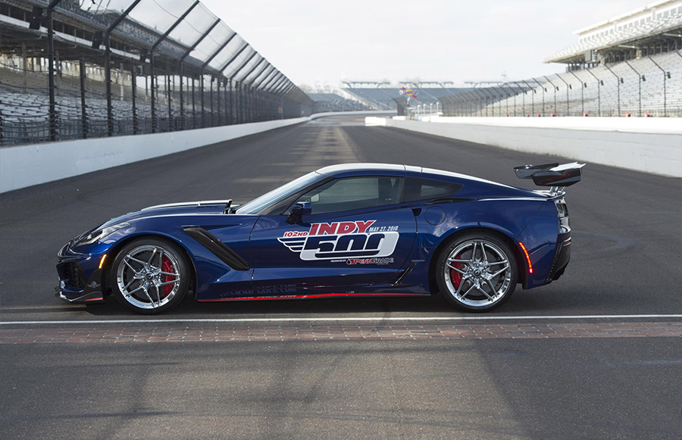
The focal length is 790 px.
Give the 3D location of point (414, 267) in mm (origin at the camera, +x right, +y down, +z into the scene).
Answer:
(556, 363, 5988)

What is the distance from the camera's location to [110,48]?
23.3 meters

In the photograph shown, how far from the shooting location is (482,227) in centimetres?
602

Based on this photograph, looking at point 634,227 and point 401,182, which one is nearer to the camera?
point 401,182

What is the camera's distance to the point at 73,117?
64.9ft

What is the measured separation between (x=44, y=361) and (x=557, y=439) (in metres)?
3.08

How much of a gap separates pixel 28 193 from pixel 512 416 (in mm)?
13073

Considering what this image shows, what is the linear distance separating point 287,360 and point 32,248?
5.28 m

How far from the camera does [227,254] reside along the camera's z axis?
592 centimetres

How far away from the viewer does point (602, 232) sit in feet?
33.2

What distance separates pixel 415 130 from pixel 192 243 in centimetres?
6156

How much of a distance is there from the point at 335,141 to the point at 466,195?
36.3 m

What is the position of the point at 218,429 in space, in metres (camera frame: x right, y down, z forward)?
(-0.58, 1.00, 3.76)

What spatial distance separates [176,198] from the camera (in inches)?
548

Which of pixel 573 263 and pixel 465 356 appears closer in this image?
pixel 465 356

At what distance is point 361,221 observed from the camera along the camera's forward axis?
5.99 metres

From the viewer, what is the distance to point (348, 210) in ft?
20.0

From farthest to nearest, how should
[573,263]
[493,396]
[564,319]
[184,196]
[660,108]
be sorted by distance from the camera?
1. [660,108]
2. [184,196]
3. [573,263]
4. [564,319]
5. [493,396]

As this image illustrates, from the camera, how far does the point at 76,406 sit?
409 cm

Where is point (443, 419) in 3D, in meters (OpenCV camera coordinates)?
(0.51, 0.98, 3.89)

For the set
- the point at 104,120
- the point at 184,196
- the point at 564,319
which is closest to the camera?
the point at 564,319

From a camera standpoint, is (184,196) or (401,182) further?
(184,196)

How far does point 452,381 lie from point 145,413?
1.69m
